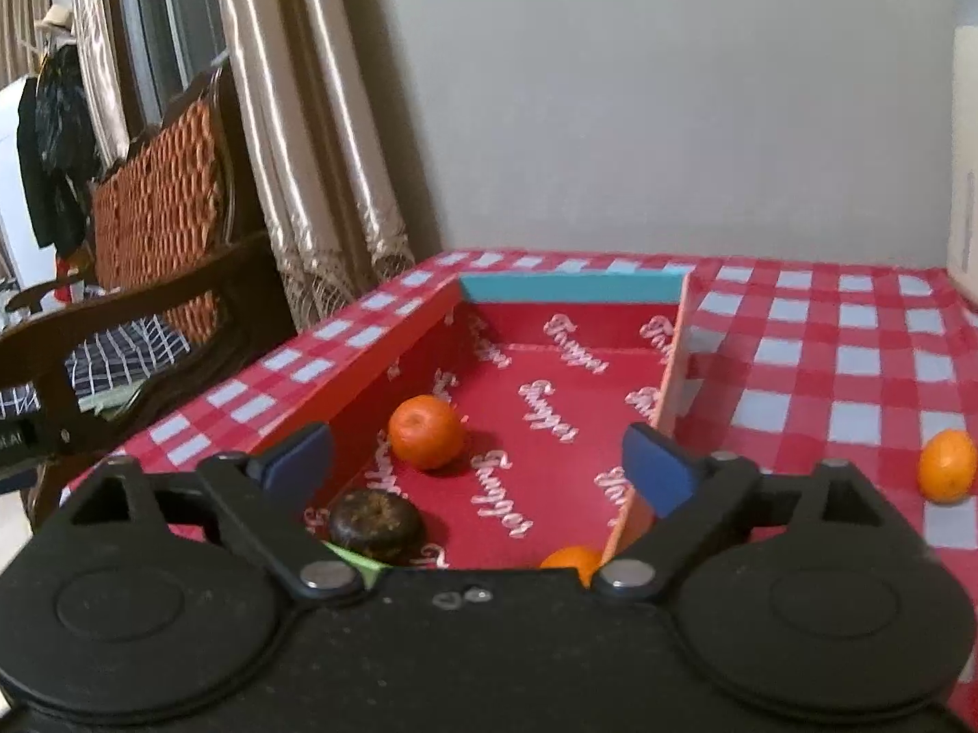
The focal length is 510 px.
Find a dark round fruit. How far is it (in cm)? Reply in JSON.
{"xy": [374, 525], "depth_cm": 19.6}
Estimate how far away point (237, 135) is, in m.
0.731
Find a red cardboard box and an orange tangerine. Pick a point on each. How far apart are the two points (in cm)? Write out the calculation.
Red cardboard box: at (424, 337), depth ≈ 32.7 cm
Orange tangerine: at (426, 432), depth ≈ 24.9 cm
Difference in the image plane ≈ 4.5 cm
Depth difference = 32.7 - 24.9 = 7.8 cm
Distance = √(difference in the image plane² + depth difference²) = √(4.5² + 7.8²) = 9.0 cm
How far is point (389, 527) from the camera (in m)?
0.197
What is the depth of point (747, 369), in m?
0.277
